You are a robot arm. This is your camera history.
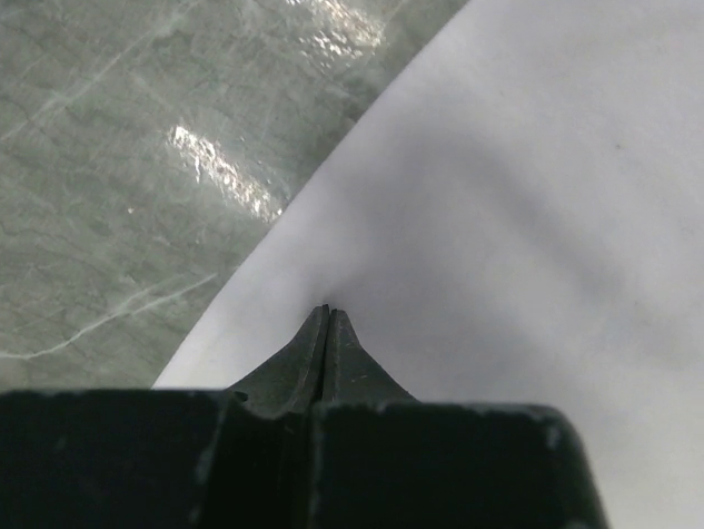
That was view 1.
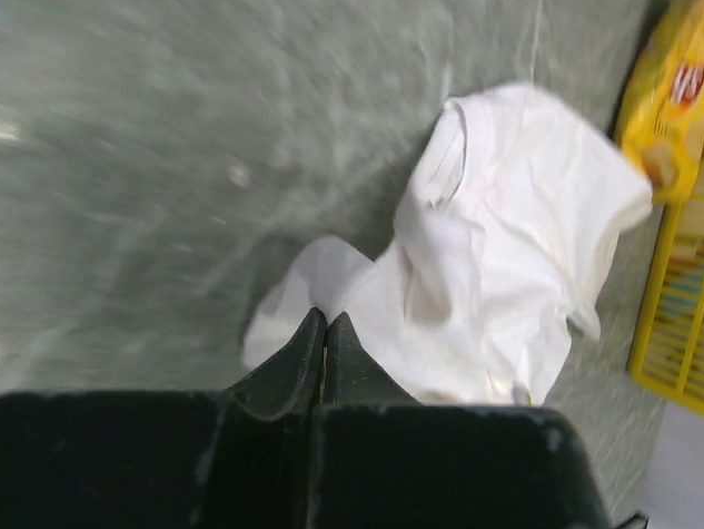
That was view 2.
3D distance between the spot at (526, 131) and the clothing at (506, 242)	9.2 cm.
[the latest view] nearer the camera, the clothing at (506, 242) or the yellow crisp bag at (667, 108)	The clothing.
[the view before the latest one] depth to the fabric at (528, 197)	14.0 cm.
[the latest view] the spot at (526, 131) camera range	35.7 cm.
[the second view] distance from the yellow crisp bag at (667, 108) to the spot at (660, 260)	19.9 cm.
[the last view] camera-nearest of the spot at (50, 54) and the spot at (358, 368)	The spot at (358, 368).
